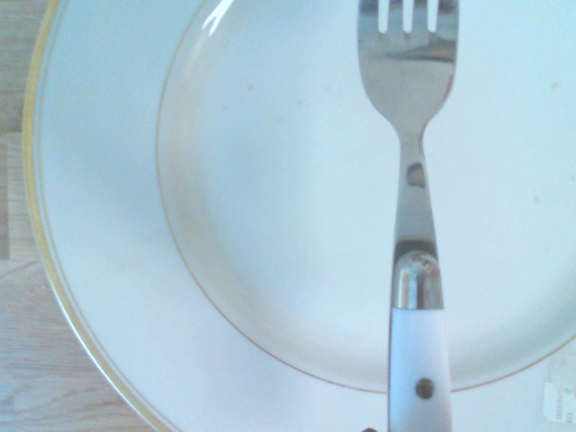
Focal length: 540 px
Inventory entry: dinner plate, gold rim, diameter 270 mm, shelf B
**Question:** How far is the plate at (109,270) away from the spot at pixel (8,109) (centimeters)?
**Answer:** 6.6

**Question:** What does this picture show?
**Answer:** A close-up of a white-handled metal fork over a gold-rimmed white plate on a wooden surface.

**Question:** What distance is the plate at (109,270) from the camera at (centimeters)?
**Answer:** 19.2

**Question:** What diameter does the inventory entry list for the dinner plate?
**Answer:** 270 mm

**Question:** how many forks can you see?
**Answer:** Just one

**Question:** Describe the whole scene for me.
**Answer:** A pale plate with a gold rim fills most of the frame, with a light wood surface visible at the left. A metal utensil with a white handle runs vertically right of center, its tines cut off by the top edge. The image is bright and a bit soft, and a small whitish patch shows near the lower right edge.

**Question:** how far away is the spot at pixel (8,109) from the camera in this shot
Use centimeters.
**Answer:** 19.1

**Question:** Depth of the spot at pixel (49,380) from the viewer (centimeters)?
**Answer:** 20.2

